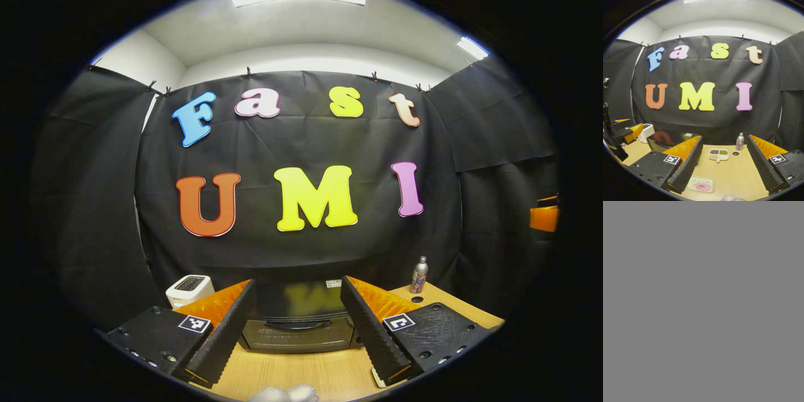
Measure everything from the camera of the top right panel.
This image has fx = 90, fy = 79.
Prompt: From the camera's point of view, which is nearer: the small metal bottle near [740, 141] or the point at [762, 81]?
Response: small metal bottle near [740, 141]

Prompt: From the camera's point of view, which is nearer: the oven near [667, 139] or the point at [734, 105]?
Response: oven near [667, 139]

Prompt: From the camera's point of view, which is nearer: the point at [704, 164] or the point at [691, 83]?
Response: point at [704, 164]

